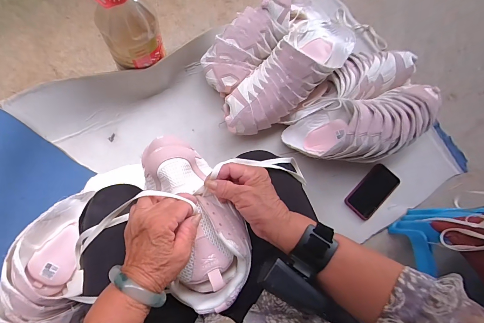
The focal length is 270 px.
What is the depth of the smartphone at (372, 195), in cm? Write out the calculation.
Edges: (390, 171), (354, 212)
Physical size across the view ≈ 16.1 cm
Apparent size = sqrt((390 - 354)^2 + (212 - 171)^2) = 55 px
Distance = focal length * physical size / apparent size = 270 * 16.1 / 55 = 79.0 cm
